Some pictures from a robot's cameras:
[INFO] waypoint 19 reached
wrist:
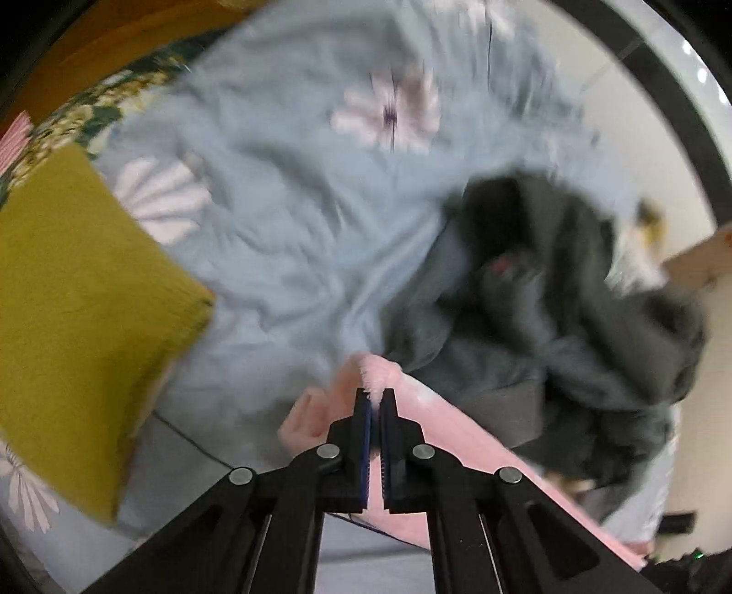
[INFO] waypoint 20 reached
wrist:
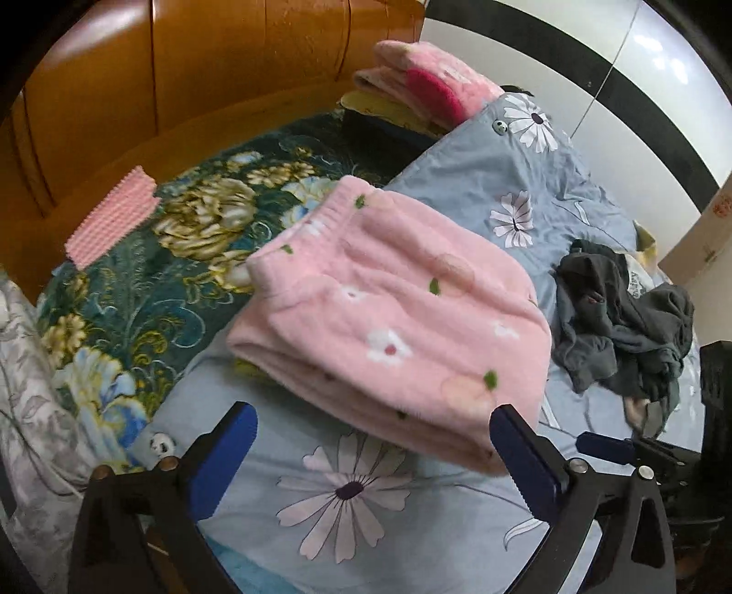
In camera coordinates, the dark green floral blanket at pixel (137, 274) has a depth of 0.318 m.
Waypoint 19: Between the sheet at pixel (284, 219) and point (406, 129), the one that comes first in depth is the sheet at pixel (284, 219).
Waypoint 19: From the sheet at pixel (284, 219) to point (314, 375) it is 0.135 m.
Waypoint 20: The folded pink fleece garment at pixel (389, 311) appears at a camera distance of 0.221 m.
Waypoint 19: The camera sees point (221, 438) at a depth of 0.168 m.
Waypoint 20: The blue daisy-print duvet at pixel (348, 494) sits 0.235 m from the camera.
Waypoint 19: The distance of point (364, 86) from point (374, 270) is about 0.233 m.
